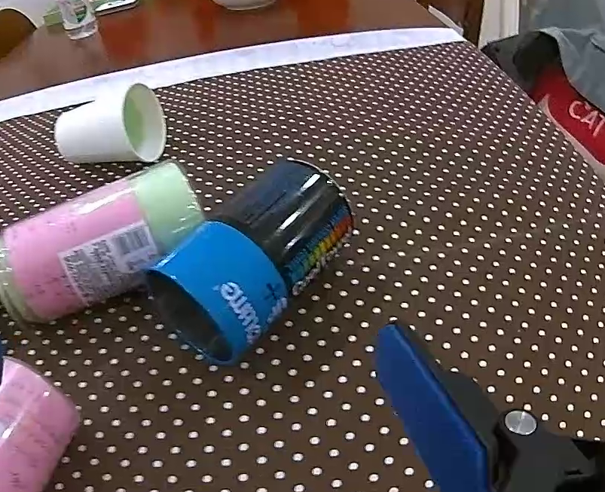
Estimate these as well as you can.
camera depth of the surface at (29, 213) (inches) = 14
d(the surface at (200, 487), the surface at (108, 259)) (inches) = 5
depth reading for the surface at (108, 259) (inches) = 10
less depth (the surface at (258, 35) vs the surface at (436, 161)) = surface at (436, 161)
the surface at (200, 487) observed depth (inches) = 8
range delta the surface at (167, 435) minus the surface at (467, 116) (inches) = -8
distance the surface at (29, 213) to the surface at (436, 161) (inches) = 14
